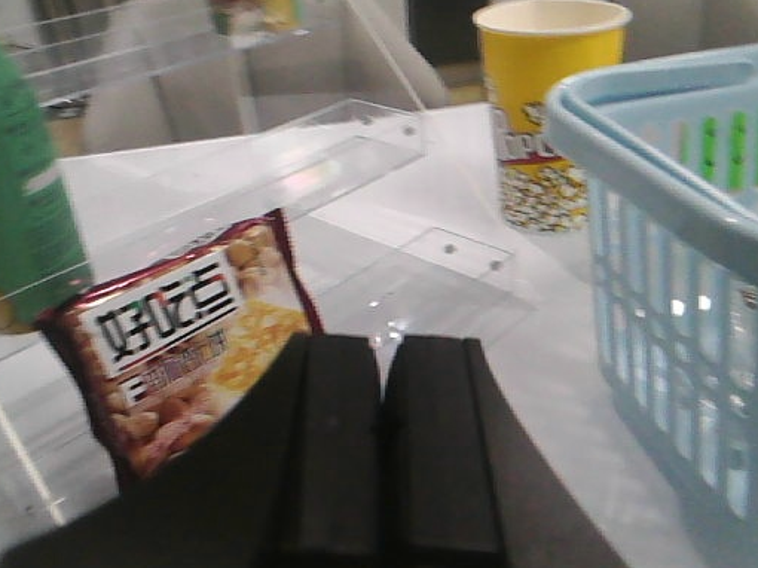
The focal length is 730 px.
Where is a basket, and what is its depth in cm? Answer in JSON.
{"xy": [720, 155], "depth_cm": 43.2}
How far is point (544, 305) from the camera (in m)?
0.54
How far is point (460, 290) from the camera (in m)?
0.56
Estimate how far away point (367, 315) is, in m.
0.54
